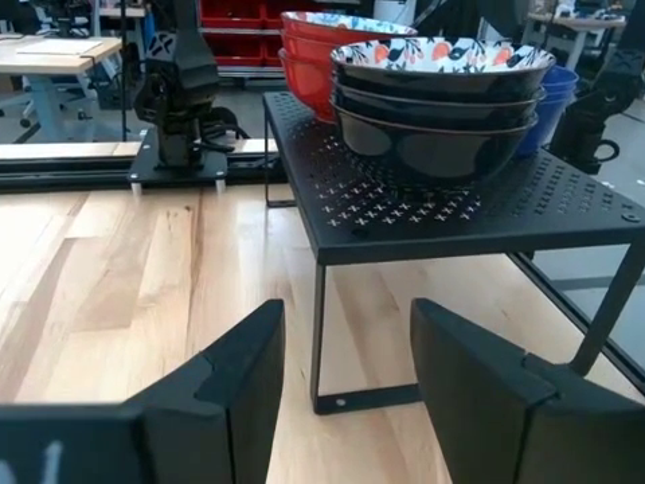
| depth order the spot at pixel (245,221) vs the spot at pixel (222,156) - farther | The spot at pixel (222,156). |
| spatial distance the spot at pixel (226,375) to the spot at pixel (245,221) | 46cm. |
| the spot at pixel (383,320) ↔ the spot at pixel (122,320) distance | 22cm. |
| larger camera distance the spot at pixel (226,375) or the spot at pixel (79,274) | The spot at pixel (79,274). |
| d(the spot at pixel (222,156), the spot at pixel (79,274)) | 28cm. |
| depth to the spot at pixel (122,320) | 36cm. |
